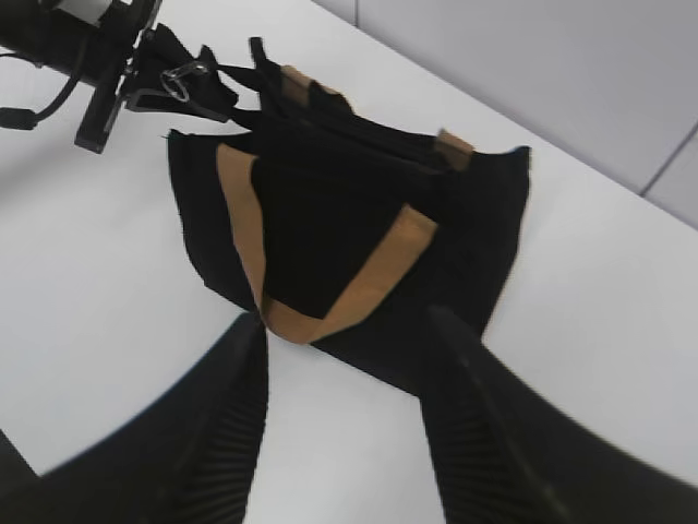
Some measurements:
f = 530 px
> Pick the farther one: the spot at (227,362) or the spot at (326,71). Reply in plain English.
The spot at (326,71) sits farther back.
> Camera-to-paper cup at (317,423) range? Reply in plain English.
I don't see the paper cup anywhere in the frame.
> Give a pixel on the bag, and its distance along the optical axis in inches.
(328,218), 13.9 inches
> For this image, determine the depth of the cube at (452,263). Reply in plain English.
No cube in view, so I can't say.
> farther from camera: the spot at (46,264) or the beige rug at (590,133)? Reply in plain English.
I can't spot any beige rug.
